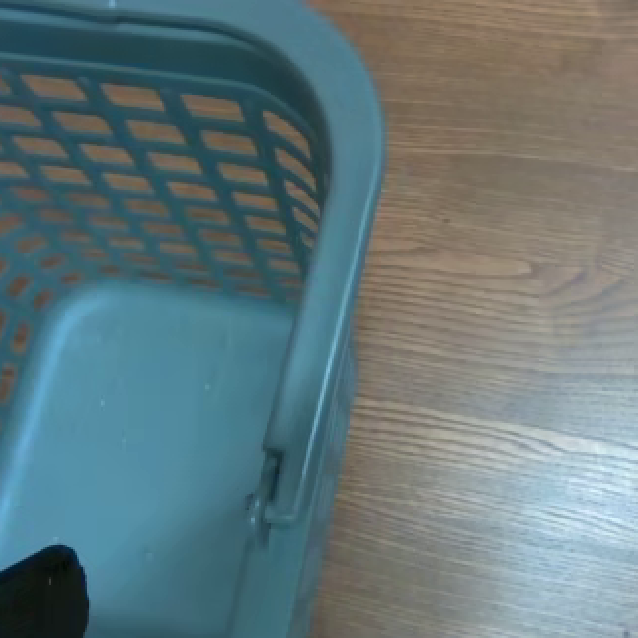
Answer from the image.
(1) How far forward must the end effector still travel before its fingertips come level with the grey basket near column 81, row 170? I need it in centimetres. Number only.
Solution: 25.6
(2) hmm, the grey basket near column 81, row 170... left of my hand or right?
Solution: left
